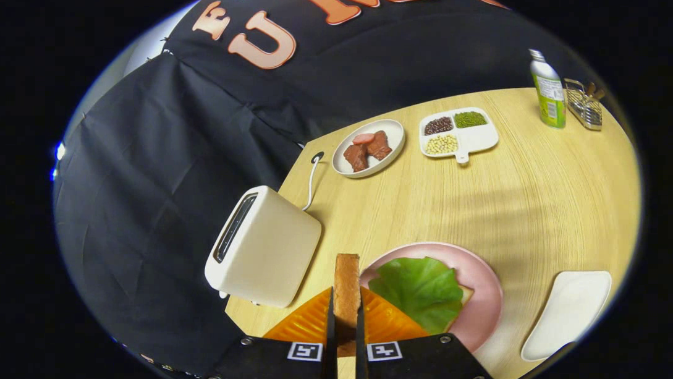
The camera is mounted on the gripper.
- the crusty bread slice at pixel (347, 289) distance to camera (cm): 11.2
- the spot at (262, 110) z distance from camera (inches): 37.7
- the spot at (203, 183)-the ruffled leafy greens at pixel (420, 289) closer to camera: ruffled leafy greens at pixel (420, 289)
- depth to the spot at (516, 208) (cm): 19.3
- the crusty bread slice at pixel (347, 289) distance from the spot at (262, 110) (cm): 108.7
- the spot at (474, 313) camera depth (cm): 14.0
